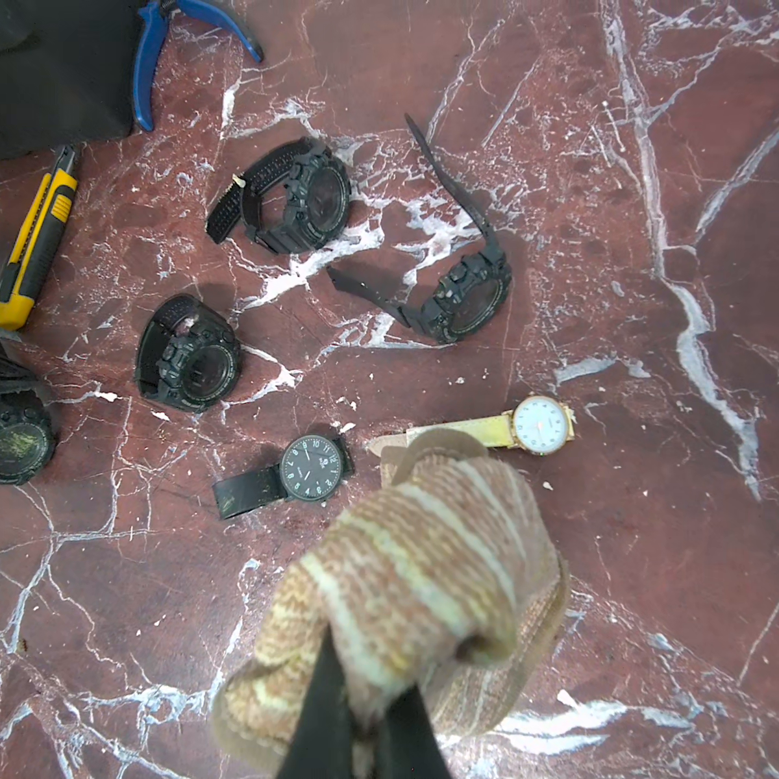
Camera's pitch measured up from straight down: 15 deg
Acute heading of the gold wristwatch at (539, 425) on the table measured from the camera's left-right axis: 0 deg
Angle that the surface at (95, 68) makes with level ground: 86 deg
